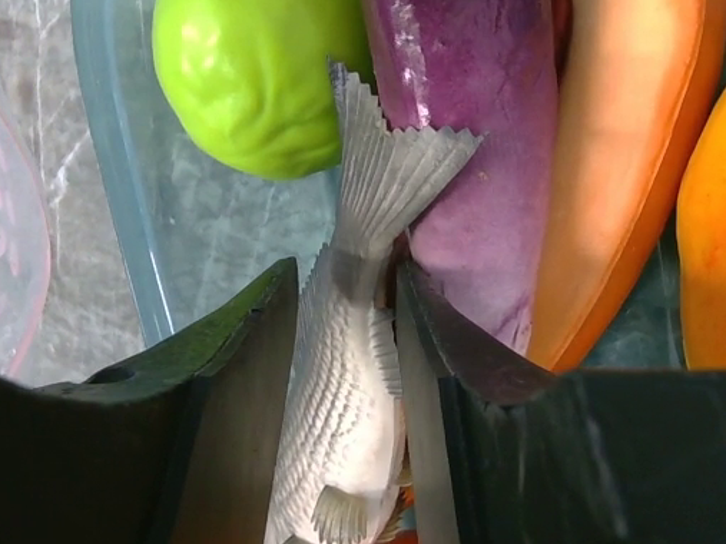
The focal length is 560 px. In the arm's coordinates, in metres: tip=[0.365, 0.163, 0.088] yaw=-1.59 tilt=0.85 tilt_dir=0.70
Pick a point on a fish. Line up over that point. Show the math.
Fish: pixel (340, 481)
Spot straight below the gripper: (344, 272)
Gap right in the image ≈ -0.003 m
Gap up in the image ≈ -0.069 m
Image right, in the arm's axes = (cos(yaw), sin(yaw)) = (cos(-1.59), sin(-1.59)) = (-0.019, -1.000)
Image up, in the arm's axes = (-sin(yaw), cos(yaw)) = (1.000, -0.019)
Move = gap right · image right + gap up · image up = -0.003 · (-0.019, -1.000) + (-0.069) · (1.000, -0.019) = (-0.069, 0.004) m
Goal = tip + move = (0.365, 0.163) + (-0.069, 0.004) = (0.296, 0.167) m
Length of the move = √((-0.069)² + 0.004²) = 0.069 m
Already lined up (within 0.02 m)? 0.069 ≥ 0.02, so no
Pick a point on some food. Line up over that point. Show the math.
Food: pixel (254, 13)
Spot straight below the gripper: (344, 272)
Gap right in the image ≈ -0.027 m
Gap up in the image ≈ 0.066 m
Image right, in the arm's axes = (cos(yaw), sin(yaw)) = (cos(-1.59), sin(-1.59)) = (-0.019, -1.000)
Image up, in the arm's axes = (-sin(yaw), cos(yaw)) = (1.000, -0.019)
Move = gap right · image right + gap up · image up = -0.027 · (-0.019, -1.000) + 0.066 · (1.000, -0.019) = (0.067, 0.026) m
Goal = tip + move = (0.365, 0.163) + (0.067, 0.026) = (0.432, 0.189) m
Length of the move = √(0.067² + 0.026²) = 0.072 m
Already lined up (within 0.02 m)? 0.072 ≥ 0.02, so no
